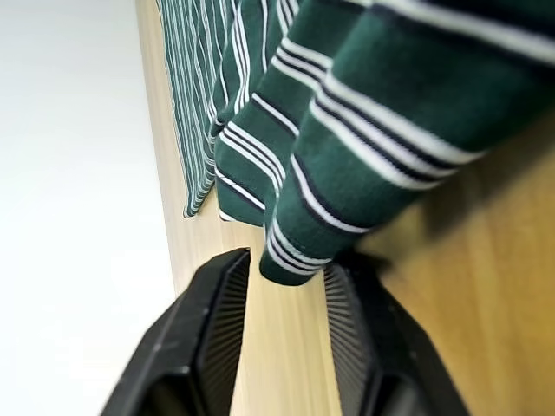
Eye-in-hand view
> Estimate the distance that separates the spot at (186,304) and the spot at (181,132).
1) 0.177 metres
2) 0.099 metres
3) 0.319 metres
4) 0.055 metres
3)
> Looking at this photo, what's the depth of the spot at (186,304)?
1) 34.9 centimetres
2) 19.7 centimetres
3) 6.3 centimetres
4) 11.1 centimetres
3)
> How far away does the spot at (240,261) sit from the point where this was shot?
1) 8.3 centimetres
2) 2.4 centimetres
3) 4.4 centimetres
1)
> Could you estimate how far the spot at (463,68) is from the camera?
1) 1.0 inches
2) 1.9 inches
2)
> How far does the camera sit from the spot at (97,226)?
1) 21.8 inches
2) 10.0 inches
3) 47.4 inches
1)
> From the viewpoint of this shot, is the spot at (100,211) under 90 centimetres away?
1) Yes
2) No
1)
